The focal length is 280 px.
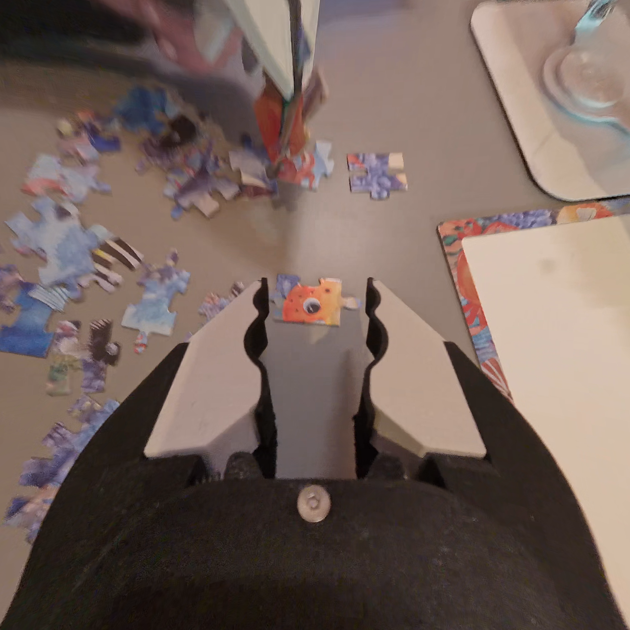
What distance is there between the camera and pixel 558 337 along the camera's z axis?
202mm

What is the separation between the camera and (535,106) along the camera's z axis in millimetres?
247

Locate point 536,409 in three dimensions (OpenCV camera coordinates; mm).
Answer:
(149, 63, 189)

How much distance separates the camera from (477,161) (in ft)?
0.771

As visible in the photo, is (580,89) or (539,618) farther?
(580,89)

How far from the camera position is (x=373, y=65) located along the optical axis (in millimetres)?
255

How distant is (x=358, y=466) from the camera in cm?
17.8

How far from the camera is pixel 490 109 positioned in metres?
0.248

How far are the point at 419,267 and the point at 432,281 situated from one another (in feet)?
0.045

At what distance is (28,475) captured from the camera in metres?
0.171

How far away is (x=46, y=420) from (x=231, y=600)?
208mm

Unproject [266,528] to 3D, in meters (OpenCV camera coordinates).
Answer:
(-0.008, 0.035, 0.047)

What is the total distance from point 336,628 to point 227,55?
295 millimetres

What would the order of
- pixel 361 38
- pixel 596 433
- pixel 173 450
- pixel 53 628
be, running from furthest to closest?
pixel 361 38
pixel 596 433
pixel 173 450
pixel 53 628

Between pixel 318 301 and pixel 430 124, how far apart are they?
0.623 ft

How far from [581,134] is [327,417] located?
1.062 feet

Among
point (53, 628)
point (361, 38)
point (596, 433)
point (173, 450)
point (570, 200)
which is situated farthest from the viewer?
point (361, 38)

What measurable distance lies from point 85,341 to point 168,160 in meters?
0.149

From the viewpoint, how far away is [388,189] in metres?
0.225

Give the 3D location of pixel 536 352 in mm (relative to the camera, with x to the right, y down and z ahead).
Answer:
(156, 26, 198)

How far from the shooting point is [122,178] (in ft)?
0.715

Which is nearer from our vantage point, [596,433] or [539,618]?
[539,618]

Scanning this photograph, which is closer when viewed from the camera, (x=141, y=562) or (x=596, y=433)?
(x=141, y=562)
